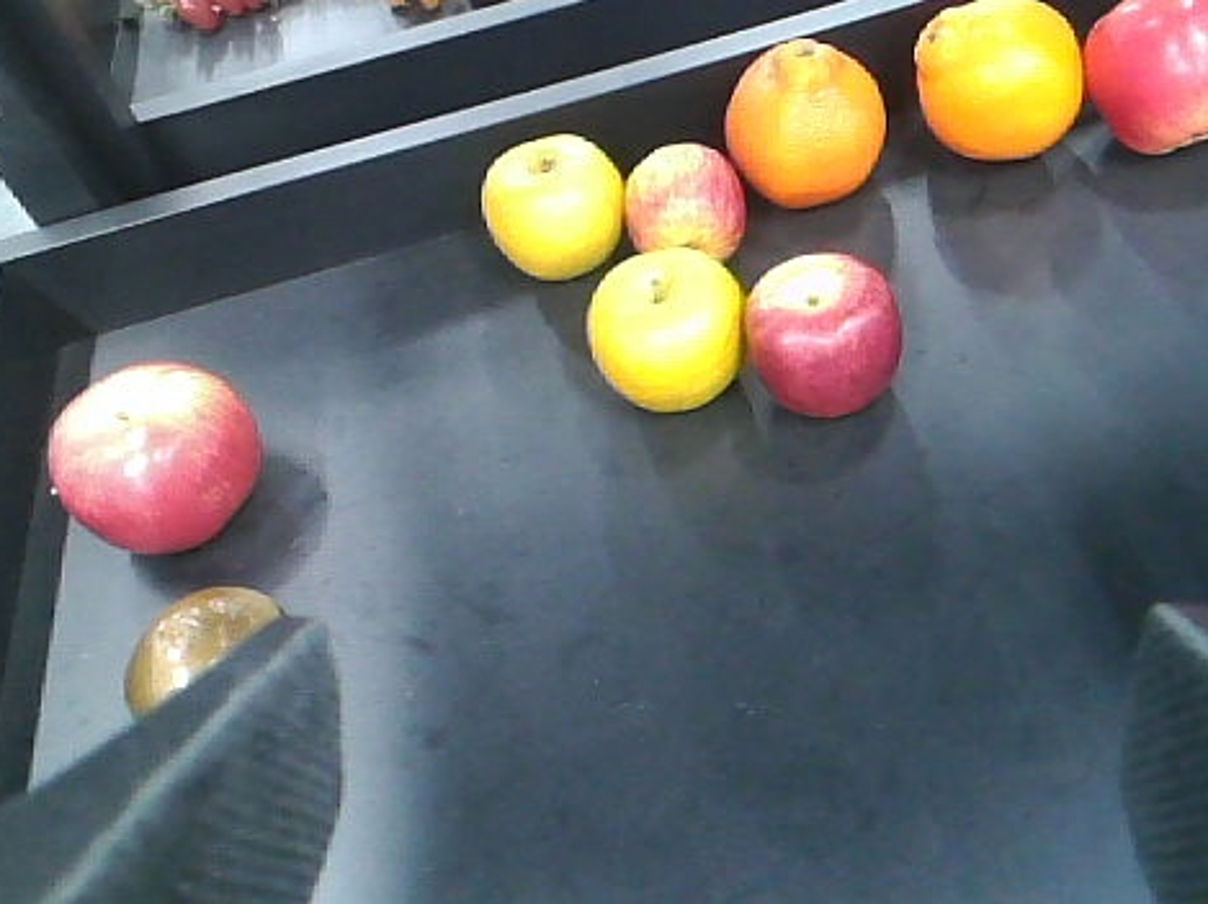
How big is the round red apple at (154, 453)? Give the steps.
Real size ≈ 9.4 cm
Endpoints: (87, 386), (225, 524)
Size in the image = sqrt((225 - 87)^2 + (524 - 386)^2) = 195 px
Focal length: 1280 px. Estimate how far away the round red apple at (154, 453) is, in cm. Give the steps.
Depth = focal length * real size / size in the image = 1280 * 9.4 / 195 = 61.7 cm
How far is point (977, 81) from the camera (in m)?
0.704
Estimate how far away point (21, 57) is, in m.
0.705
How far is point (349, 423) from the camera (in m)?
0.697
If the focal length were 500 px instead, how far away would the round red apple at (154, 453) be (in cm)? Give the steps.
Depth = focal length * real size / size in the image = 500 * 9.4 / 195 = 24.1 cm
